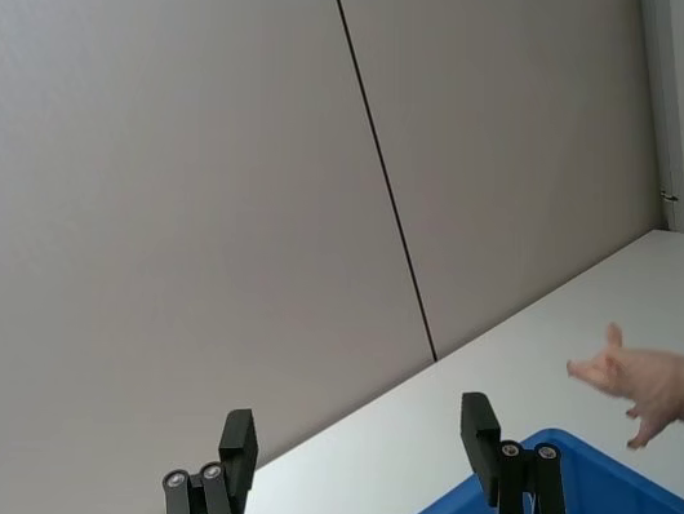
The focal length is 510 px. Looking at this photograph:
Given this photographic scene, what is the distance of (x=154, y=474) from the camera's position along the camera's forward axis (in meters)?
0.480

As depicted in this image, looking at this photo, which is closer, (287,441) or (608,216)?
(287,441)

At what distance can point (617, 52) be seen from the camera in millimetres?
667

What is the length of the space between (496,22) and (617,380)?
467 mm

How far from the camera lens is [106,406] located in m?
0.451

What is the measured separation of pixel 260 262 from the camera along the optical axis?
49.9 centimetres

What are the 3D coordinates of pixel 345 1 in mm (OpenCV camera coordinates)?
(3, -250, 492)

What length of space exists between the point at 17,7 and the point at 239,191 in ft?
0.723

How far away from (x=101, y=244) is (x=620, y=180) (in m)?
0.671

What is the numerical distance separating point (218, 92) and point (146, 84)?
0.061 m

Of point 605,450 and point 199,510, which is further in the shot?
point 605,450

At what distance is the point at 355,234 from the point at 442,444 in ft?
0.736

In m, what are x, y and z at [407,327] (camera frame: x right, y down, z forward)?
(0.076, 0.081, 0.593)

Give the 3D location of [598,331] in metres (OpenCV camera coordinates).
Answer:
(0.290, 0.084, 0.574)

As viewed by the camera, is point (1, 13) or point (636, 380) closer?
point (636, 380)

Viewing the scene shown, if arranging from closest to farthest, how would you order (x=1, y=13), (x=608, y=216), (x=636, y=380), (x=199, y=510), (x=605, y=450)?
(x=199, y=510) < (x=636, y=380) < (x=1, y=13) < (x=605, y=450) < (x=608, y=216)

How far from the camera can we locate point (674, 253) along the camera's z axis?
26.96 inches

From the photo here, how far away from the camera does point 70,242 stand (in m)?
0.420

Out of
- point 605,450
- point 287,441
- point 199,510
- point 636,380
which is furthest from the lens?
point 287,441

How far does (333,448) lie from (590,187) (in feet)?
1.590

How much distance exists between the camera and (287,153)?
49.2cm

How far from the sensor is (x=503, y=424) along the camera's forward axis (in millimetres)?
480

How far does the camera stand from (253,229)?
0.491 metres
